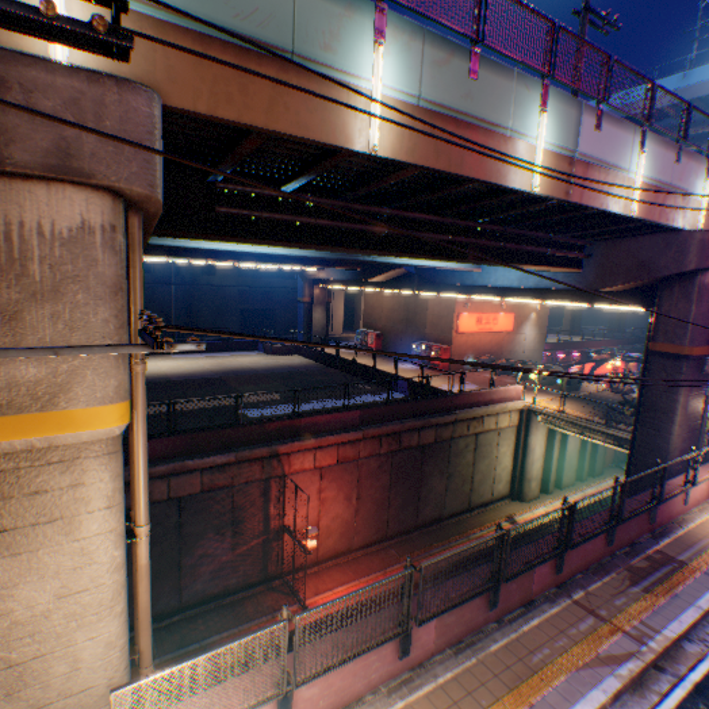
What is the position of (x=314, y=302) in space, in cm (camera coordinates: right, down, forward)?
(-394, -506, 4185)

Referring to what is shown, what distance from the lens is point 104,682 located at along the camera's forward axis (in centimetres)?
641

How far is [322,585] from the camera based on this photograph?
61.6 ft

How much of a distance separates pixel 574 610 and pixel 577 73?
13.8m

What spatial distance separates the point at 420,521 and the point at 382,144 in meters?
20.1

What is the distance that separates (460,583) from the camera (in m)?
8.85

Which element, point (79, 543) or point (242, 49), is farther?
point (242, 49)

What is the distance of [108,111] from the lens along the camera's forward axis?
16.8 ft

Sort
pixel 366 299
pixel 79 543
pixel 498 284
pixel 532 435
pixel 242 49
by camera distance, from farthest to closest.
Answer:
pixel 366 299, pixel 532 435, pixel 498 284, pixel 242 49, pixel 79 543

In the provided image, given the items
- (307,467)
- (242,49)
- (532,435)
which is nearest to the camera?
(242,49)

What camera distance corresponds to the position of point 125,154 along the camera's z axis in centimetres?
531

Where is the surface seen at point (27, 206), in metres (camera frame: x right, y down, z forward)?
(-3.83, -1.74, 4.91)

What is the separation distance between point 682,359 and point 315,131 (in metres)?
16.4

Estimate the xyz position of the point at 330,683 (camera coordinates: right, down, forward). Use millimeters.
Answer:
(-388, 5233, 6936)

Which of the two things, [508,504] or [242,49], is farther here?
[508,504]

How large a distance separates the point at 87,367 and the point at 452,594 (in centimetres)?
762

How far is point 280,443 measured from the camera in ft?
57.9

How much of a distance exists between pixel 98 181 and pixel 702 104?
55.2 metres

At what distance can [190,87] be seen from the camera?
632 cm

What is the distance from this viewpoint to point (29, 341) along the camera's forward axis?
513 centimetres

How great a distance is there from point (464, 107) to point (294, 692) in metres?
11.2

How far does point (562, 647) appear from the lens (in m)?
8.75

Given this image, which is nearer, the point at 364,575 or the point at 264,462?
the point at 264,462
